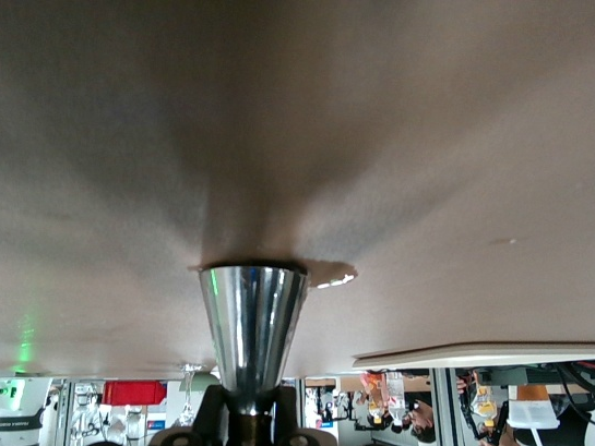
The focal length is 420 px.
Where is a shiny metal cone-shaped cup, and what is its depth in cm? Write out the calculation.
Pixel: (252, 300)
Edges: (253, 266), (253, 413)
Apparent span = 413 - 266 = 147 px
True span: about 4.9 cm
Depth = focal length * true span / apparent span = 420 * 4.9 / 147 = 14.0 cm
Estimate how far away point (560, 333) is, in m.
0.38
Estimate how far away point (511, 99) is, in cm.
6.3
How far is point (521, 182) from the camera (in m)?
0.09
